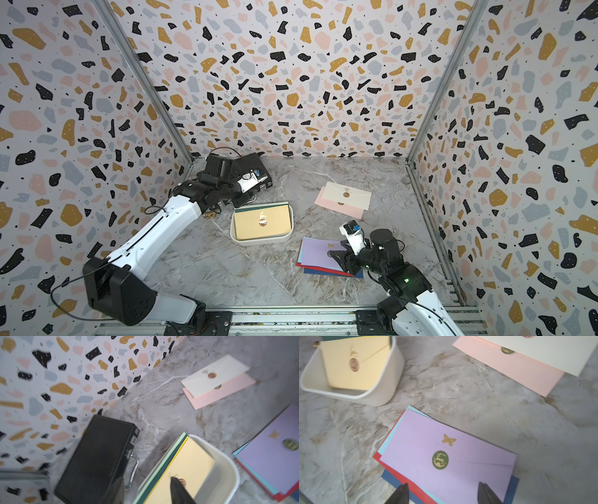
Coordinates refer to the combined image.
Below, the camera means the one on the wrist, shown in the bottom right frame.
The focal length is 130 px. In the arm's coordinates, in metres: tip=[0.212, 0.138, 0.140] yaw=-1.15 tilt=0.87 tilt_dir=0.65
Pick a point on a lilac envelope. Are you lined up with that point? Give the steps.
Lilac envelope: at (451, 462)
Going straight down, the gripper lands at: (464, 480)
Error right in the image ≈ -0.022 m
Error up in the image ≈ 0.027 m
Image right, in the arm's axes = (cos(yaw), sin(yaw)) = (cos(-1.15), sin(-1.15)) = (0.408, -0.913)
Image up, in the arm's axes = (-sin(yaw), cos(yaw)) = (0.913, 0.408)
Move = error right × image right + error up × image up = -0.022 × (0.408, -0.913) + 0.027 × (0.913, 0.408) = (0.016, 0.031) m
New position = tip + move = (0.212, 0.138) + (0.016, 0.031) = (0.228, 0.169) m
Length of the move = √(0.016² + 0.031²) = 0.035 m
Lined up (within 0.02 m)? 0.035 ≥ 0.02, so no
